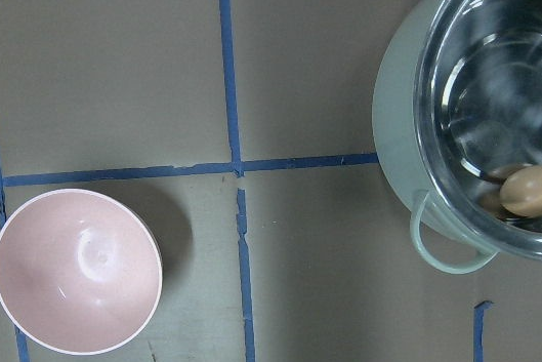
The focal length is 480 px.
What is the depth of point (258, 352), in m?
0.500
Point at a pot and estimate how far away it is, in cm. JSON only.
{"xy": [477, 87], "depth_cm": 41.1}
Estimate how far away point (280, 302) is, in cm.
49.0
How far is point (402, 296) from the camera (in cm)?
48.8
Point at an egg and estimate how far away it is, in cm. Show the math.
Pixel: (535, 192)
Endpoints: (537, 165), (537, 215)
Size in the image = 215 − 165 = 50 px
True size ≈ 3.8 cm
Depth = focal length × true size / size in the image = 480 × 3.8 / 50 = 36.5 cm
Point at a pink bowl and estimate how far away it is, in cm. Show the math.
Pixel: (77, 270)
Endpoints: (77, 190), (77, 354)
Size in the image = 354 − 190 = 164 px
True size ≈ 14.8 cm
Depth = focal length × true size / size in the image = 480 × 14.8 / 164 = 43.3 cm
